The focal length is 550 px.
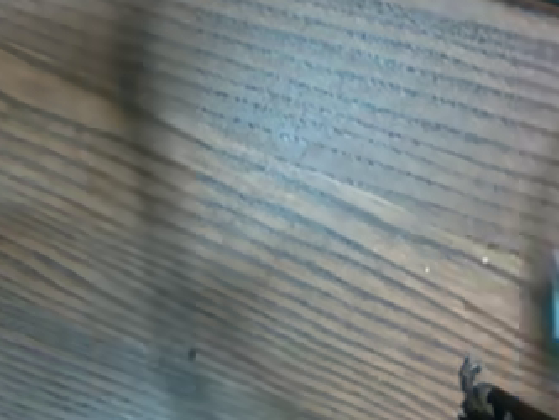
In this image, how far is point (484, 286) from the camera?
0.621 ft

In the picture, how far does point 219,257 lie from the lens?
17.0cm

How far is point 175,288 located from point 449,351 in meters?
0.093

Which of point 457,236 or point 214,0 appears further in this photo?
point 457,236

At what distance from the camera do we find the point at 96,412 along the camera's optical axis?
0.167 m

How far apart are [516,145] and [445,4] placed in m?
0.050

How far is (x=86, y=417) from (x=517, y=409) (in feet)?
0.427

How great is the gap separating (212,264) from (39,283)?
5.4cm

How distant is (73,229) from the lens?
0.159m

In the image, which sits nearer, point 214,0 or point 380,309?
point 214,0

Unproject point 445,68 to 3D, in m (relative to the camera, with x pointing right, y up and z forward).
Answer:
(0.050, 0.044, 0.178)

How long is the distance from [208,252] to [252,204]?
20 millimetres

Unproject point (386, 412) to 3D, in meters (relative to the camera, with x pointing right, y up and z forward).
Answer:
(0.035, -0.067, 0.187)

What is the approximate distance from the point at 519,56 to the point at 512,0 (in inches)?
0.67

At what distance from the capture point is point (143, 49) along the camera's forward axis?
158 mm

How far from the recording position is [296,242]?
174mm

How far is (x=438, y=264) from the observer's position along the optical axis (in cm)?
18.5

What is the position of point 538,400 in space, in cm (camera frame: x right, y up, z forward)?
(8.6, -6.5, 19.8)

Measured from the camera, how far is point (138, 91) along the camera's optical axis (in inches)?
6.25

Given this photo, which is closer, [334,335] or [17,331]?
[17,331]

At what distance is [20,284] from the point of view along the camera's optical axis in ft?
0.517
